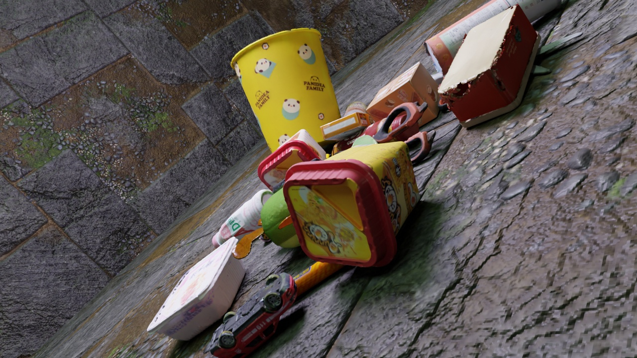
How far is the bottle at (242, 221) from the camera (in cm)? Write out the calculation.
Opposite edges: (213, 245), (272, 193)
Actual size ≈ 16.5 cm
Size in pixels = √((272 - 213)² + (245 - 193)²) = 79 px
Focal length ≈ 460 px
Depth = focal length × actual size / size in pixels = 460 × 16.5 / 79 = 96.1 cm
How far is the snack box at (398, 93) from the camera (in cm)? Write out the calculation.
Opposite edges: (374, 120), (433, 78)
Actual size ≈ 12.5 cm
Size in pixels = √((433 - 374)² + (120 - 78)²) = 72 px
Depth = focal length × actual size / size in pixels = 460 × 12.5 / 72 = 79.9 cm
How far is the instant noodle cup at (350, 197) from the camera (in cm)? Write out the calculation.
Opposite edges: (283, 195), (419, 195)
Actual size ≈ 14.7 cm
Size in pixels = 419 - 283 = 136 px
Depth = focal length × actual size / size in pixels = 460 × 14.7 / 136 = 49.7 cm
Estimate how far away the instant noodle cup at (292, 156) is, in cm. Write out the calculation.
Opposite edges: (263, 183), (316, 141)
Actual size ≈ 13.0 cm
Size in pixels = √((316 - 263)² + (183 - 141)²) = 68 px
Depth = focal length × actual size / size in pixels = 460 × 13.0 / 68 = 87.9 cm
